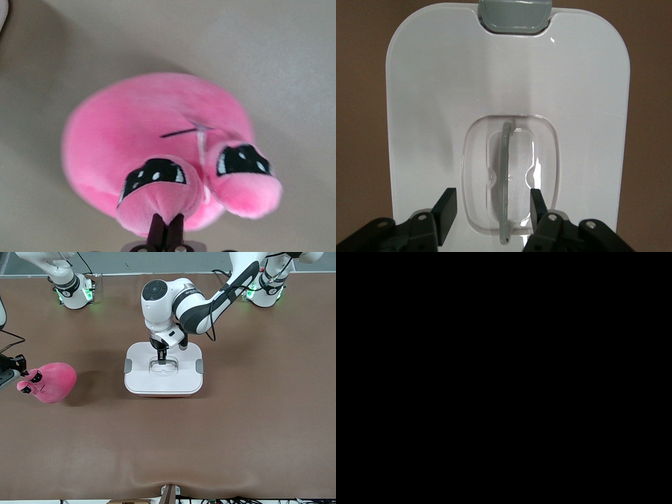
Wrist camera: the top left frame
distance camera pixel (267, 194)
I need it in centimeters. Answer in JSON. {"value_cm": 18.0}
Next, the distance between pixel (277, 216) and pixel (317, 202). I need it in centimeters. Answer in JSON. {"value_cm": 6.8}
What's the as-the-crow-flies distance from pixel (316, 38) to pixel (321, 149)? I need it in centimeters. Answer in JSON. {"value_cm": 16.4}
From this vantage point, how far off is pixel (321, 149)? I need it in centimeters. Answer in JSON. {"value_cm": 40.2}
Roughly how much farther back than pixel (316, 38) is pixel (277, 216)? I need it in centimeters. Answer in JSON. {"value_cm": 6.6}
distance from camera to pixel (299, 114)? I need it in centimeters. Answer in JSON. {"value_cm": 39.8}
